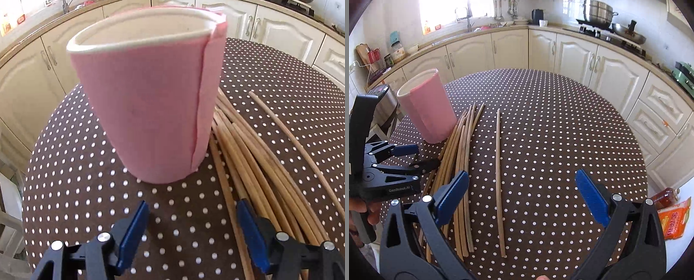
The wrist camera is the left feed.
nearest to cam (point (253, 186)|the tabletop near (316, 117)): point (253, 186)
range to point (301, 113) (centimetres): 19
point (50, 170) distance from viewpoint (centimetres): 15
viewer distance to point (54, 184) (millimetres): 141
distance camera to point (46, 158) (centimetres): 16
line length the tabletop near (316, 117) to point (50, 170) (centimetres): 35
